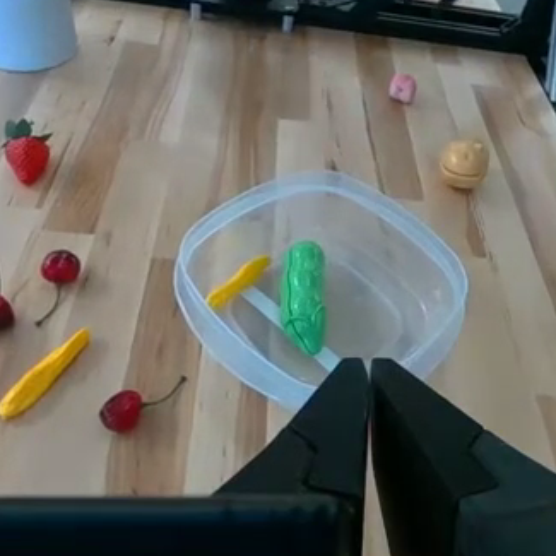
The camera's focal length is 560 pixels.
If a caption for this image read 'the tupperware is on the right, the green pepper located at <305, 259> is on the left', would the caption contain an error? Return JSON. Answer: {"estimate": "no"}
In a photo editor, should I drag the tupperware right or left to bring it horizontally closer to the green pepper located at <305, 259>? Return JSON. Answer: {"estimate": "left"}
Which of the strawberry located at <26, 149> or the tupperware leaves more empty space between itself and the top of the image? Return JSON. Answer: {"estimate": "the tupperware"}
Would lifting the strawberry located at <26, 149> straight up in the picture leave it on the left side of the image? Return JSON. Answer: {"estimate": "yes"}
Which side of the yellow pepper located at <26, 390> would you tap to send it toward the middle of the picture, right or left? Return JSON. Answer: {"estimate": "left"}
